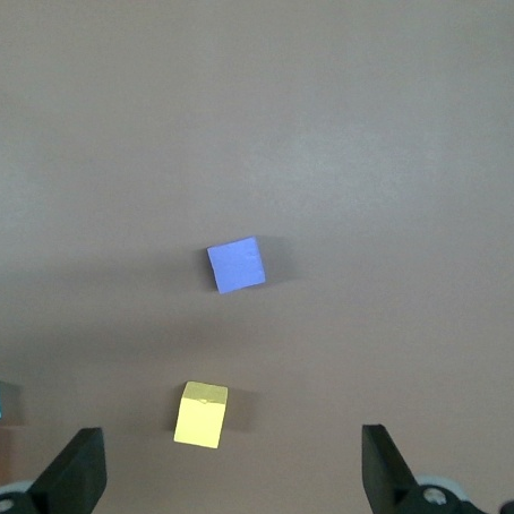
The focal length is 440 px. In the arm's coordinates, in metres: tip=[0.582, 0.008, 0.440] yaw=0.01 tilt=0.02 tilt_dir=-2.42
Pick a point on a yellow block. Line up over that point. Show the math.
Yellow block: at (204, 401)
Where the gripper would land: (255, 282)
Gap right in the picture: about -0.070 m
Gap up in the picture: about -0.155 m
Picture right, in the arm's axes = (cos(yaw), sin(yaw)) = (cos(0.01), sin(0.01)) = (1.000, 0.010)
Picture up, in the arm's axes = (-sin(yaw), cos(yaw)) = (-0.010, 1.000)
Move = gap right * picture right + gap up * picture up = -0.070 * (1.000, 0.010) + (-0.155) * (-0.010, 1.000) = (-0.068, -0.156) m
New position = tip + move = (0.582, 0.008) + (-0.068, -0.156) = (0.514, -0.148) m
Distance to move = sqrt((-0.068)^2 + (-0.156)^2) = 0.170 m
Lined up before the move (within 0.02 m)? 0.170 >= 0.02, so no
